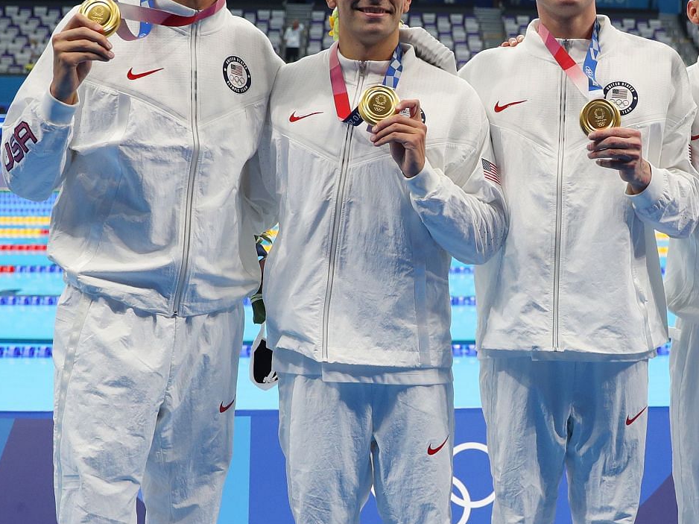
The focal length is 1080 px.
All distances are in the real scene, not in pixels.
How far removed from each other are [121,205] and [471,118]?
0.85 metres

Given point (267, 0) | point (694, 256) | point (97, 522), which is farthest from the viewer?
point (267, 0)

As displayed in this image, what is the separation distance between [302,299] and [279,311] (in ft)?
0.29

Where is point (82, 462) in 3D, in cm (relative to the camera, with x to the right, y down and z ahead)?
(-59, 45, 245)

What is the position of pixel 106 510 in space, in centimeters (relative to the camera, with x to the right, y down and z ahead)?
(-54, 56, 245)

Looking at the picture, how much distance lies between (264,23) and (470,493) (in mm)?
19076

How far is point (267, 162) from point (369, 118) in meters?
0.43

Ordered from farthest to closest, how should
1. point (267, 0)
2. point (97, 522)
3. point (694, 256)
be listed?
1. point (267, 0)
2. point (694, 256)
3. point (97, 522)

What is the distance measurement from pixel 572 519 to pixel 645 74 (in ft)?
4.27

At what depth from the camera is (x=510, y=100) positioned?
2.72 meters

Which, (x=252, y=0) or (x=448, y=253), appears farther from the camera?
(x=252, y=0)

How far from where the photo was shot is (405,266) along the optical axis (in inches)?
103

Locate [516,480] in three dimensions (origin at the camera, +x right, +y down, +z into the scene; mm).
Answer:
(421, 553, 2680)

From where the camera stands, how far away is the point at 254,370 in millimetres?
2748

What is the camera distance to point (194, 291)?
255 centimetres

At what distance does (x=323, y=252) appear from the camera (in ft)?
8.50

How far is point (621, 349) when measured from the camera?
8.43 ft

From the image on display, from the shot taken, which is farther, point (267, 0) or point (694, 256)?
point (267, 0)

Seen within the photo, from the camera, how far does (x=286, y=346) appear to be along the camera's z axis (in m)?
2.62

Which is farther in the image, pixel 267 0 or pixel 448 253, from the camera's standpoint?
pixel 267 0

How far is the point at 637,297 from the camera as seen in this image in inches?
103

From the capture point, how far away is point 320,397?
8.50ft

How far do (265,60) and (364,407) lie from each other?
893mm
